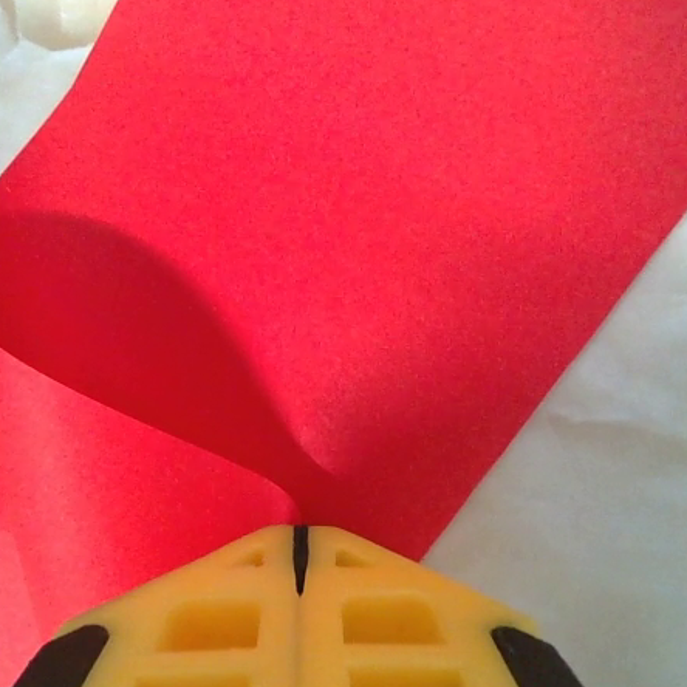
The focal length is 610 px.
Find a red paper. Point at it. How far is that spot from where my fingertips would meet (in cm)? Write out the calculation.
Where the fingertips would meet: at (303, 559), depth ≈ 9.3 cm
Red paper: at (334, 200), depth ≈ 9.6 cm
Forward = object depth - fingertip depth = 9.6 - 9.3 = 0.3 cm
Right of the fingertips ≈ 0.5 cm
Down from the fingertips ≈ -5.6 cm
Total distance = sqrt(forward^2 + right^2 + down^2) = sqrt(0.3^2 + 0.5^2 + (-5.6)^2) = 5.6 cm
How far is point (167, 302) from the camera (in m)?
0.103
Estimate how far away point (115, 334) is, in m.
0.105
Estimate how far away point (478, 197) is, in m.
0.091
